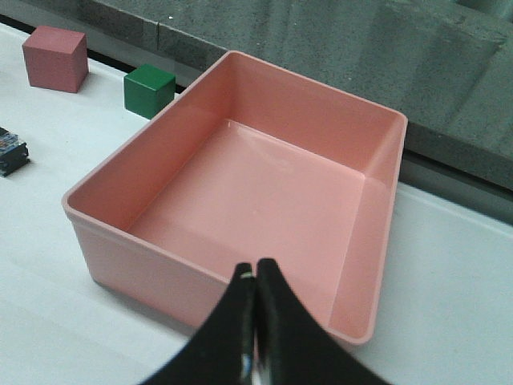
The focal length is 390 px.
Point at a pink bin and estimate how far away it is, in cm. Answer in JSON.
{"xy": [271, 164], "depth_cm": 52.2}
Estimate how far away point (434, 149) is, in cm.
50.9
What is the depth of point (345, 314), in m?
0.34
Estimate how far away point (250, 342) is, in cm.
7.5
